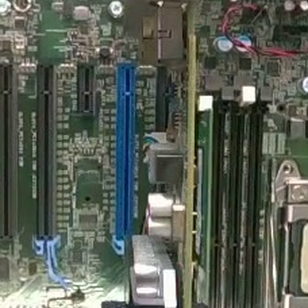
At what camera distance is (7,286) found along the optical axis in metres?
0.280

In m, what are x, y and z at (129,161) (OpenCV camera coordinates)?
(-0.013, 0.004, 0.278)

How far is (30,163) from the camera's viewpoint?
0.276 m

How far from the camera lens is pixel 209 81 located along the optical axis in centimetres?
27.9

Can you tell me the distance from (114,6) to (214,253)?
14.0cm

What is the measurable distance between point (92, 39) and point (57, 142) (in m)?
0.056

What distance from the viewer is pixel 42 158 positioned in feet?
0.907

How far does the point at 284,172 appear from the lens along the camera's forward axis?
0.948 feet

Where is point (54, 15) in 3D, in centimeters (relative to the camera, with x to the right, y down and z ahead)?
(-5.1, -7.2, 27.2)

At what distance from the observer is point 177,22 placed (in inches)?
5.36

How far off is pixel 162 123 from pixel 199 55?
0.132ft

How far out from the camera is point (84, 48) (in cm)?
27.5

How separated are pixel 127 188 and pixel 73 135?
40 millimetres

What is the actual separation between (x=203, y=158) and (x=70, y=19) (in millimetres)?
99

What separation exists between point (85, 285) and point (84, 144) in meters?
0.076

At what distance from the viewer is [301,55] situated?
0.286 m

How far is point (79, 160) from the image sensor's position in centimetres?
27.9

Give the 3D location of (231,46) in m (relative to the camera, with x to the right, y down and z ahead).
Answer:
(0.040, -0.055, 0.275)
